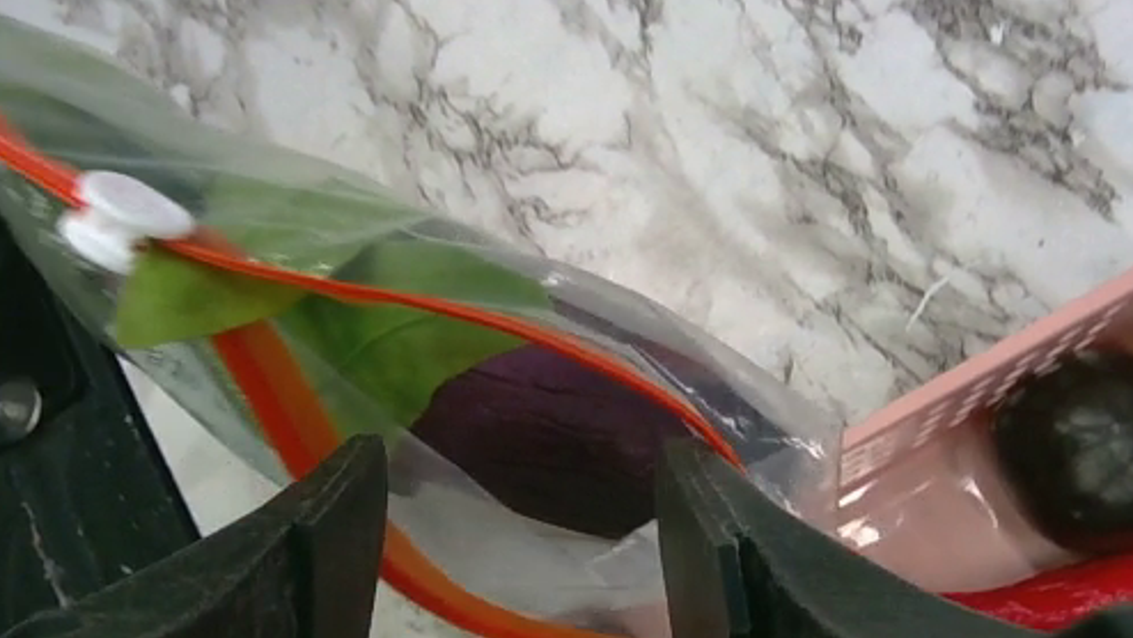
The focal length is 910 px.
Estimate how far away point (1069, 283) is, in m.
0.337
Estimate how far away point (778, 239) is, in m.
0.367
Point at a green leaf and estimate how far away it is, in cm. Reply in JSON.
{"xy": [177, 299], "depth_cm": 13.6}
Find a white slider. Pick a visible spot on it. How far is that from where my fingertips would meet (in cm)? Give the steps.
Where the fingertips would meet: pixel (520, 450), depth ≈ 14.9 cm
White slider: pixel (122, 214), depth ≈ 13.0 cm
Forward = object depth - fingertip depth = 13.0 - 14.9 = -1.9 cm
Right of the fingertips ≈ -5.7 cm
Down from the fingertips ≈ -3.6 cm
Distance = sqrt(forward^2 + right^2 + down^2) = sqrt((-1.9)^2 + (-5.7)^2 + (-3.6)^2) = 7.0 cm
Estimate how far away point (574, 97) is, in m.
0.406
